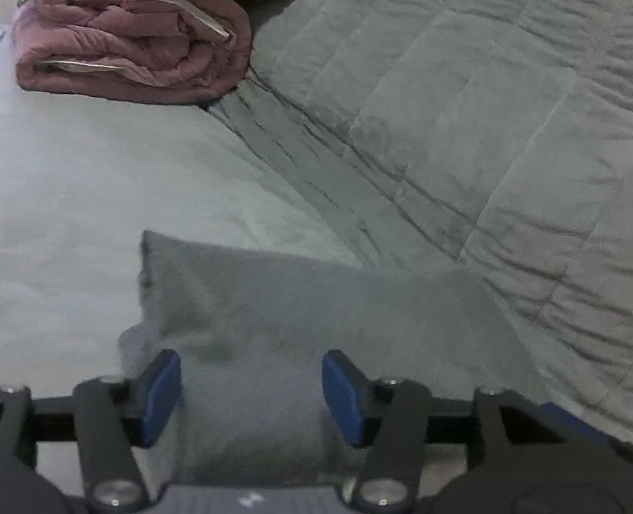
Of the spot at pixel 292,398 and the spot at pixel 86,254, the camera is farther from the spot at pixel 86,254.
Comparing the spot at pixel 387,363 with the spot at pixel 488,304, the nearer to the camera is the spot at pixel 387,363.
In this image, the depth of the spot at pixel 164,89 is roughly 0.874 meters.
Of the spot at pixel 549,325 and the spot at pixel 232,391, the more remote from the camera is the spot at pixel 549,325.
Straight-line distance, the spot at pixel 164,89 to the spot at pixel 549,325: 0.831 meters.
